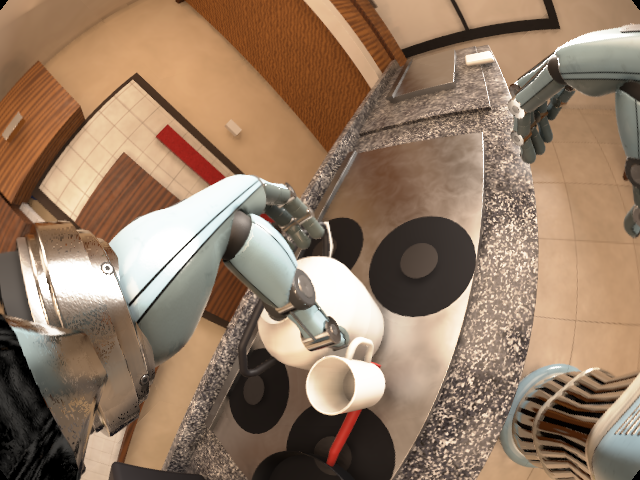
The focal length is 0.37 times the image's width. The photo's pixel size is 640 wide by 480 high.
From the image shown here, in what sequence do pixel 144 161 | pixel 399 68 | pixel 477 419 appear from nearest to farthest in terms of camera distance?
pixel 477 419 < pixel 144 161 < pixel 399 68

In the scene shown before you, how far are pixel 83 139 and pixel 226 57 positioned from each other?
4.562ft

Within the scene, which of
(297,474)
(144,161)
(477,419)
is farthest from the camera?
(144,161)

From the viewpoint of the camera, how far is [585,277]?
707 mm

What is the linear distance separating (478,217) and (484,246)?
0.068m

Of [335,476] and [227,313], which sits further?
[227,313]

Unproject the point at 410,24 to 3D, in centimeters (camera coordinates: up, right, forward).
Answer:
(201.5, 84.6, 145.0)

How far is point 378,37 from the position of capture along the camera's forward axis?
1.342 meters

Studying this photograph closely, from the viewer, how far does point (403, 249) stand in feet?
1.789

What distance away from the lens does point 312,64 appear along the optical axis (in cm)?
152.2

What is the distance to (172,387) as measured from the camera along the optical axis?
4.596 ft

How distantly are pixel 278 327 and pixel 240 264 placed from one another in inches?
11.12

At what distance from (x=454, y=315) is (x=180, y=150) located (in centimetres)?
169.4

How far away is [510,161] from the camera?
19.34 inches

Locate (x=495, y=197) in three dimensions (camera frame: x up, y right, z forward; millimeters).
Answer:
(107, 442, 478)

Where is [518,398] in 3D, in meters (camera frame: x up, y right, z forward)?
(-0.645, 0.808, 0.565)

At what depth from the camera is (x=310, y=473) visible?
323mm

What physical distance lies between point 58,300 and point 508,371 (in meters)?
0.504

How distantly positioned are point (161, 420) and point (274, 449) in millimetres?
1834

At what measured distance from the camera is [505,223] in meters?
0.429

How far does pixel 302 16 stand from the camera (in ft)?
3.766

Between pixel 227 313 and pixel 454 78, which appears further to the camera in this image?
pixel 227 313

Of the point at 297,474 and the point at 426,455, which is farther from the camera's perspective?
the point at 297,474
